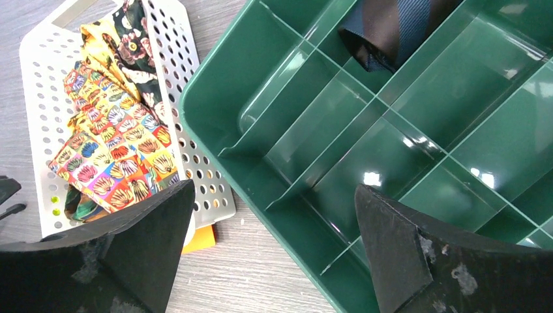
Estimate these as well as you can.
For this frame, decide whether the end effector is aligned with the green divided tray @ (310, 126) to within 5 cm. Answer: nope
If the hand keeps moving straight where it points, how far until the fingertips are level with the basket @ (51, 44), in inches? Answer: 9.7 in
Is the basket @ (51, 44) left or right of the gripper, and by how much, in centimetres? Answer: left by 28.0 cm
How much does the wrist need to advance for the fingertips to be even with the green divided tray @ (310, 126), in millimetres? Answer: 121 mm
